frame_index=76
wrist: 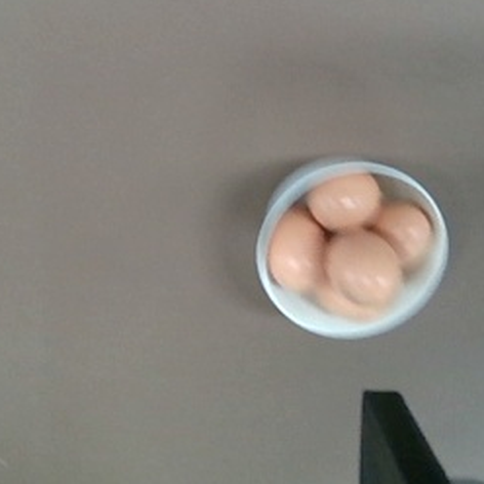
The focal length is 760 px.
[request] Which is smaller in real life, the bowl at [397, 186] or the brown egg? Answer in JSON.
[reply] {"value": "brown egg"}
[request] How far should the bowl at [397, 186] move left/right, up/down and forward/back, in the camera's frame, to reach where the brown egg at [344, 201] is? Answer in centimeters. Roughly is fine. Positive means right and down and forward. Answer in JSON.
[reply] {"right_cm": -4, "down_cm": 1, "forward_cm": -3}
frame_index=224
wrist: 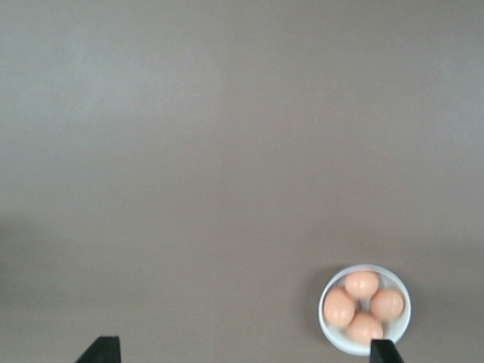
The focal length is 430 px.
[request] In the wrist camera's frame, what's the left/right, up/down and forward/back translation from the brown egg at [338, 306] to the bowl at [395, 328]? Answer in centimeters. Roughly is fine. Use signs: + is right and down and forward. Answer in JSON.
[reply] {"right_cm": 8, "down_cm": 3, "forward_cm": 0}
